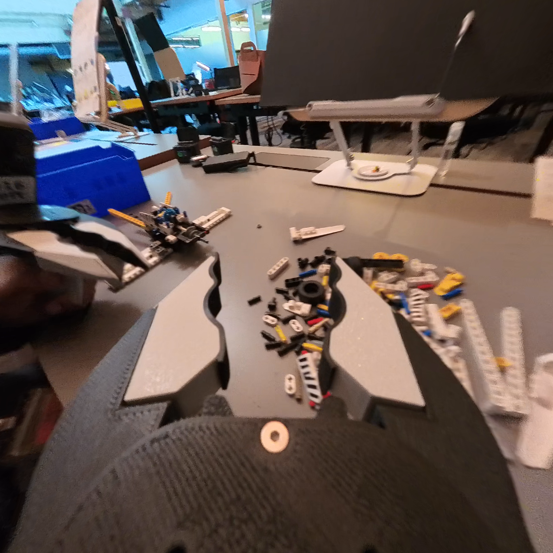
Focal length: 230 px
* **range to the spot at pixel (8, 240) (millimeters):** 187
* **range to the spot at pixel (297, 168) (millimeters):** 606
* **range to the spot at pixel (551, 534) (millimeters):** 120
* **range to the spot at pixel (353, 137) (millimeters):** 3385
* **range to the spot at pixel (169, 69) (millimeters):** 2287
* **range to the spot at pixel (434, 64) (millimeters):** 312
